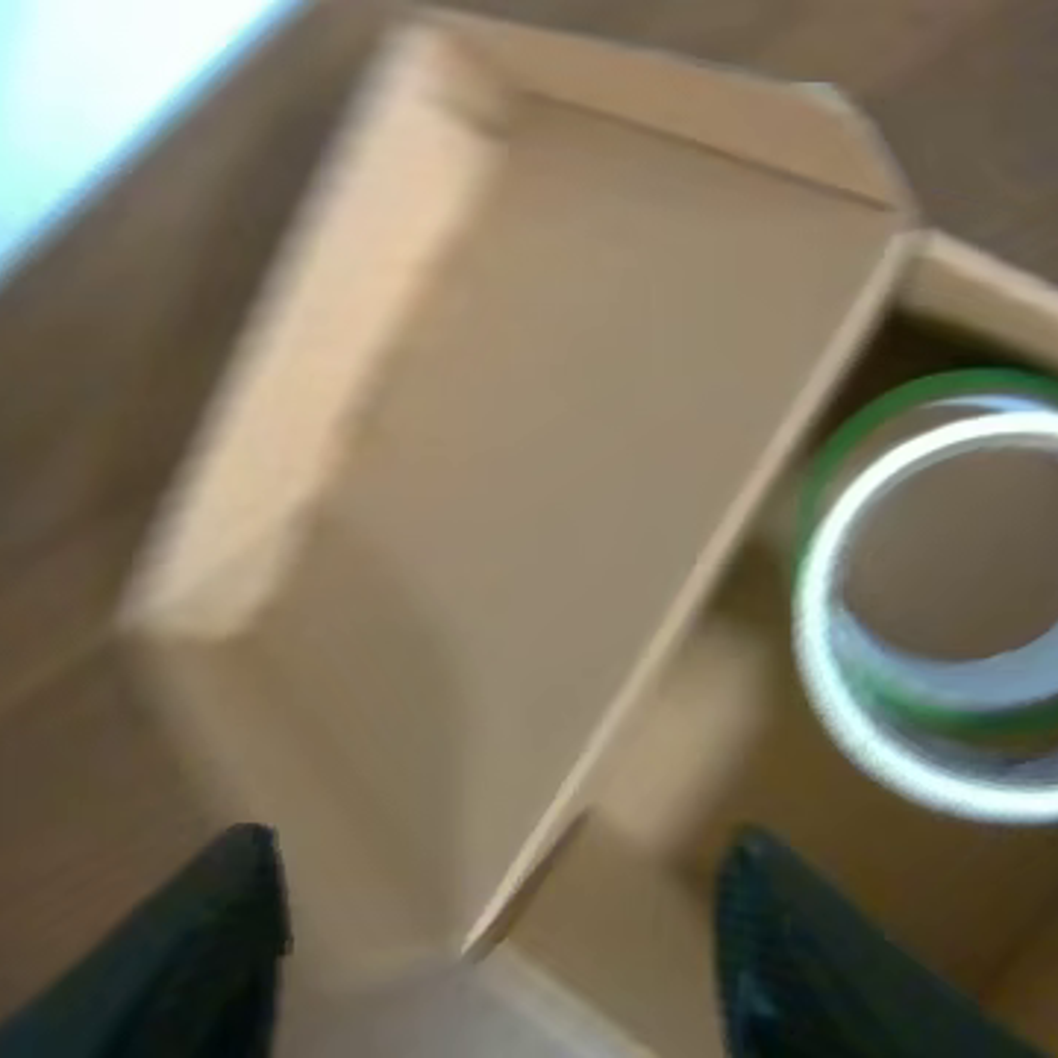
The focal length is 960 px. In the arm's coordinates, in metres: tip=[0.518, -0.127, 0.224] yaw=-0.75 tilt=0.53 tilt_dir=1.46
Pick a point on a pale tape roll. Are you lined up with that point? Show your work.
Pale tape roll: at (1053, 794)
Going straight down, the gripper lands at: (741, 613)
Offset right in the image ≈ 0.078 m
Offset up in the image ≈ -0.029 m
Image right, in the arm's axes = (cos(yaw), sin(yaw)) = (cos(-0.75), sin(-0.75)) = (0.732, -0.682)
Image up, in the arm's axes = (-sin(yaw), cos(yaw)) = (0.682, 0.732)
Move = offset right × image right + offset up × image up = 0.078 × (0.732, -0.682) + (-0.029) × (0.682, 0.732) = (0.037, -0.074) m
New position = tip + move = (0.518, -0.127) + (0.037, -0.074) = (0.555, -0.201) m
Distance to move = √(0.037² + (-0.074)²) = 0.083 m
Lined up (within 0.02 m)? 0.083 ≥ 0.02, so no
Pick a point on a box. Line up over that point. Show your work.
Box: at (609, 280)
Going straight down, the gripper lands at: (741, 613)
Offset right in the image ≈ -0.031 m
Offset up in the image ≈ 0.096 m
Image right, in the arm's axes = (cos(yaw), sin(yaw)) = (cos(-0.75), sin(-0.75)) = (0.732, -0.682)
Image up, in the arm's axes = (-sin(yaw), cos(yaw)) = (0.682, 0.732)
Move = offset right × image right + offset up × image up = -0.031 × (0.732, -0.682) + 0.096 × (0.682, 0.732) = (0.043, 0.091) m
New position = tip + move = (0.518, -0.127) + (0.043, 0.091) = (0.561, -0.036) m
Distance to move = √(0.043² + 0.091²) = 0.101 m
Lined up already (within 0.02 m)? 0.101 ≥ 0.02, so no
